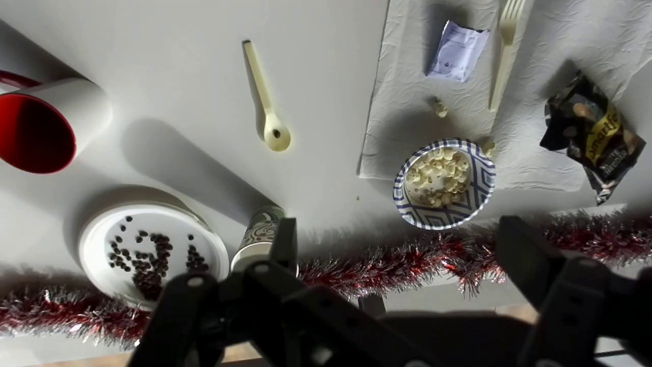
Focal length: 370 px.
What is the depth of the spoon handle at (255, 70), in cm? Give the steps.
Actual size ≈ 8.9 cm
Edge pixels: (246, 41), (268, 111)
Apparent size = √((268 − 246)² + (111 − 41)²) = 73 px
Depth = focal length × actual size ÷ apparent size = 370 × 8.9 ÷ 73 = 45.1 cm
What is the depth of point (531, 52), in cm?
48.8
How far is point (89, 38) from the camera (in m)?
0.445
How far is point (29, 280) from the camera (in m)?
0.607
